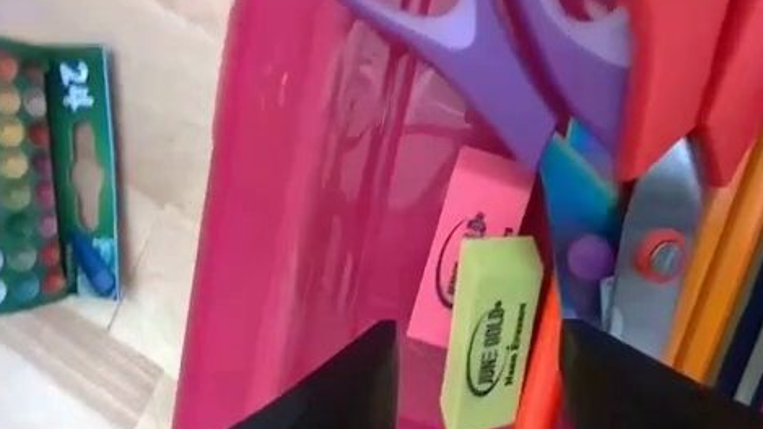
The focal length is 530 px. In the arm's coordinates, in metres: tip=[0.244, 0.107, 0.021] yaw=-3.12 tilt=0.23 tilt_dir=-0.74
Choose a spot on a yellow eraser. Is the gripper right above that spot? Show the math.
Yellow eraser: at (490, 333)
Where the gripper would land: (482, 321)
Offset right in the picture ≈ 0.001 m
Offset up in the picture ≈ -0.003 m
Picture right, in the arm's axes = (cos(yaw), sin(yaw)) = (cos(-3.12), sin(-3.12)) = (-1.000, -0.022)
Picture up, in the arm's axes = (-sin(yaw), cos(yaw)) = (0.022, -1.000)
Move = offset right × picture right + offset up × picture up = 0.001 × (-1.000, -0.022) + (-0.003) × (0.022, -1.000) = (-0.001, 0.003) m
Target = tip + move = (0.244, 0.107) + (-0.001, 0.003) = (0.243, 0.110) m
Length of the move = √((-0.001)² + 0.003²) = 0.003 m
Lined up (within 0.02 m)? 0.003 < 0.02, so yes
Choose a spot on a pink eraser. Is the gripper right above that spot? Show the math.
Pink eraser: at (477, 221)
Where the gripper would land: (482, 321)
Offset right in the picture ≈ -0.003 m
Offset up in the picture ≈ 0.021 m
Picture right, in the arm's axes = (cos(yaw), sin(yaw)) = (cos(-3.12), sin(-3.12)) = (-1.000, -0.022)
Picture up, in the arm's axes = (-sin(yaw), cos(yaw)) = (0.022, -1.000)
Move = offset right × picture right + offset up × picture up = -0.003 × (-1.000, -0.022) + 0.021 × (0.022, -1.000) = (0.003, -0.021) m
Target = tip + move = (0.244, 0.107) + (0.003, -0.021) = (0.247, 0.086) m
Length of the move = √(0.003² + (-0.021)²) = 0.021 m
Lined up (within 0.02 m)? 0.021 ≥ 0.02, so no
